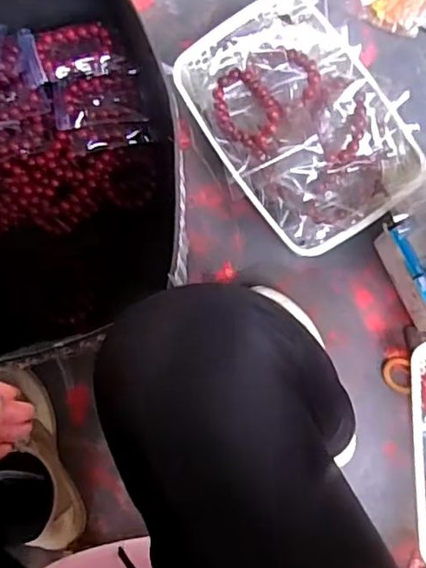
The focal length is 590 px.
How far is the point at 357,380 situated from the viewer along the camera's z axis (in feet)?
2.48

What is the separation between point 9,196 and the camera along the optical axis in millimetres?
778

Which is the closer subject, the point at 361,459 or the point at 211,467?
the point at 211,467

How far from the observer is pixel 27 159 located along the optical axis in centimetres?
77.6

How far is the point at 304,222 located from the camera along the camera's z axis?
71.3cm

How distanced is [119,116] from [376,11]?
38.0 centimetres

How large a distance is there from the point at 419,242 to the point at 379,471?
293 millimetres

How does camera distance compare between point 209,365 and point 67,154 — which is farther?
point 67,154

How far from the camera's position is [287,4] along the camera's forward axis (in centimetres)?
74.0

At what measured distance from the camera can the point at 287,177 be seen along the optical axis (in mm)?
672

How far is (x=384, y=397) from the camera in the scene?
74.0 cm

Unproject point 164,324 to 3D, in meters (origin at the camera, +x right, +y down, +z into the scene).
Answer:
(-0.029, 0.025, 0.353)

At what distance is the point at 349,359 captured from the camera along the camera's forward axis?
0.77m

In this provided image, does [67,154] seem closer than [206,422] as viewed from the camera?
No

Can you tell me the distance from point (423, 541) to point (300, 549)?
0.43 metres

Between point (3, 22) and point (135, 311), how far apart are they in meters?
0.54

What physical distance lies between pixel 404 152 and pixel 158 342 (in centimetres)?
48.3

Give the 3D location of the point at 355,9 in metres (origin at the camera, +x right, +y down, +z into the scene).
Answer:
(0.195, -0.373, 0.829)

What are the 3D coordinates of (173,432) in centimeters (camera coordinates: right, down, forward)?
(-2.3, 8.9, 34.3)

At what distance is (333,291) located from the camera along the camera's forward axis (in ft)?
2.56

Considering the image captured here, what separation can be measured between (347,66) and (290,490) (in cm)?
53.8
